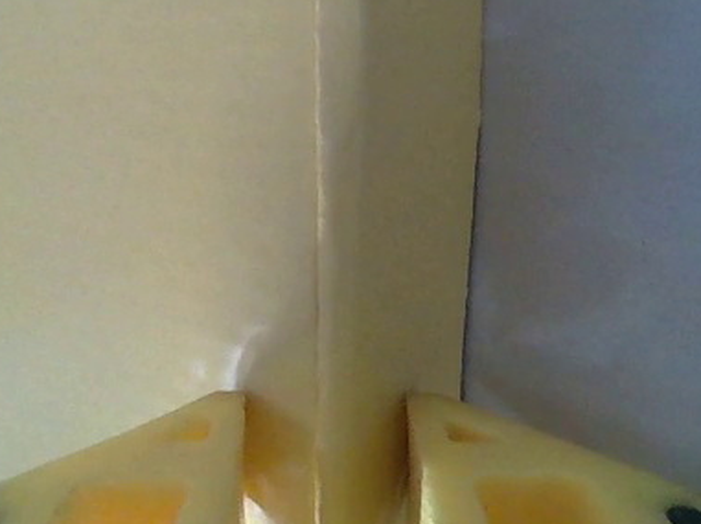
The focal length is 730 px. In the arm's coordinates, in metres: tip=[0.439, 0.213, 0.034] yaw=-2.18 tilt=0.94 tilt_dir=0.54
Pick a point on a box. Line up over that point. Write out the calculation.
Box: pixel (52, 118)
Going straight down, the gripper lands at: (330, 433)
Error right in the picture ≈ -0.042 m
Error up in the picture ≈ 0.040 m
Picture right, in the arm's axes = (cos(yaw), sin(yaw)) = (cos(-2.18), sin(-2.18)) = (-0.572, -0.820)
Picture up, in the arm's axes = (-sin(yaw), cos(yaw)) = (0.820, -0.572)
Move = error right × picture right + error up × picture up = -0.042 × (-0.572, -0.820) + 0.040 × (0.820, -0.572) = (0.057, 0.012) m
New position = tip + move = (0.439, 0.213) + (0.057, 0.012) = (0.496, 0.225) m
Length of the move = √(0.057² + 0.012²) = 0.058 m
Lined up to begin with (within 0.02 m)? 0.058 ≥ 0.02, so no
